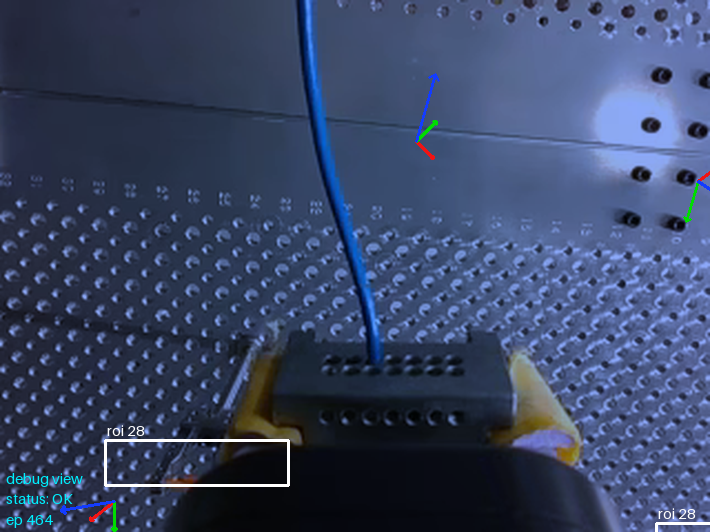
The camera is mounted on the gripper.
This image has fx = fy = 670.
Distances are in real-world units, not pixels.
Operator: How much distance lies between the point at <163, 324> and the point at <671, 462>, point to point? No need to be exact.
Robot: ~38 cm.
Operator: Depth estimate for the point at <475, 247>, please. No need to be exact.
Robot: ~45 cm.
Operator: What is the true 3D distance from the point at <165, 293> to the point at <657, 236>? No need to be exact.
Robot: ~33 cm.
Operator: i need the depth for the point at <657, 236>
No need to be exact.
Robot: ~44 cm.
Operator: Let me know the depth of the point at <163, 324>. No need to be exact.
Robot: ~47 cm.
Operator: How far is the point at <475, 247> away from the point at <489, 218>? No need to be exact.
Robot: ~2 cm.
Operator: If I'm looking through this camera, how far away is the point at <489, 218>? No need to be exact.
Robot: ~44 cm.
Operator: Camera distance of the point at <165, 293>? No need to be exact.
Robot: ~46 cm.
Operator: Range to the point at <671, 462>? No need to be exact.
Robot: ~49 cm.
